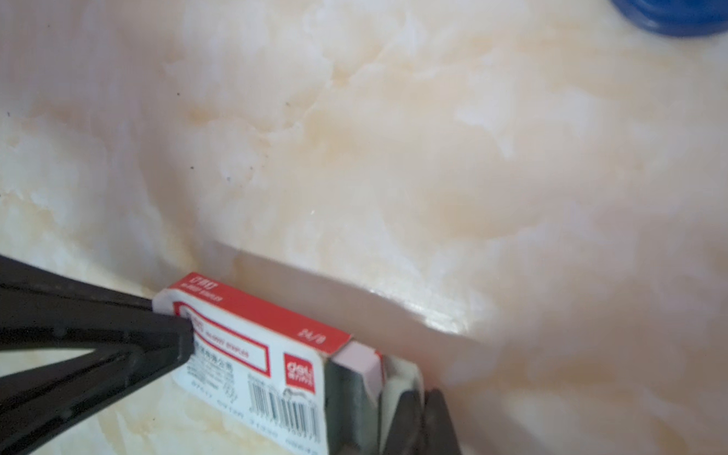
What depth does the camera see the point at 105,451 at in metres? A rough figure will do.
about 0.20 meters
Measure the straight-line distance from the point at 528,229 to the point at 573,312. I need it in metres. A rough figure will do.
about 0.02 meters
Estimate how far from the lens the point at 528,229 is. I need it in metres. A rough figure will do.
about 0.09 meters
I need to know: is the point at 25,440 over 0.24 meters from the camera?
no
i need the depth for the point at 612,413
I need it in metres. A rough figure will do.
about 0.08 meters
How far away from the viewer does the point at 207,179 sit in metres? A rough figure will do.
about 0.14 meters
How far away does the point at 573,312 sit from the point where this was shot in metres? A rough figure will do.
about 0.08 meters
